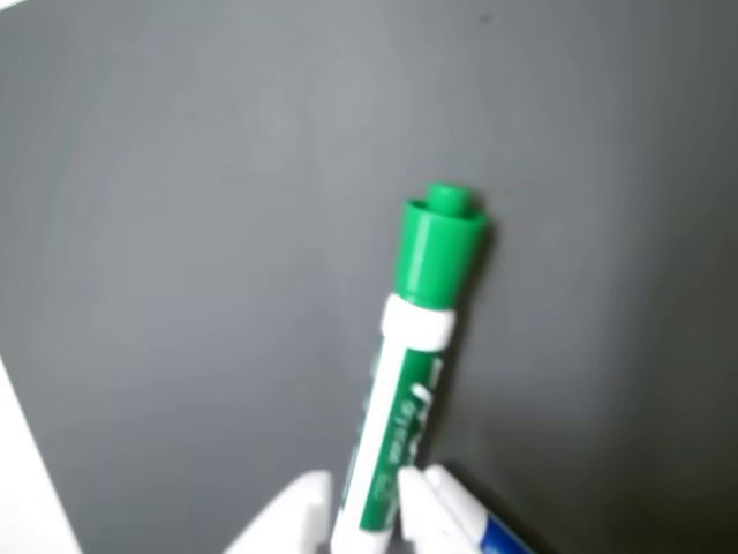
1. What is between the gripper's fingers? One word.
marker
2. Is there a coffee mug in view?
no, there isn't
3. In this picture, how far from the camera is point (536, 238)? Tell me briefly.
That's 3.8 in.
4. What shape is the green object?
long, thin cylinder
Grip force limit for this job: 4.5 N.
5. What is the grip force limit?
4.5 N
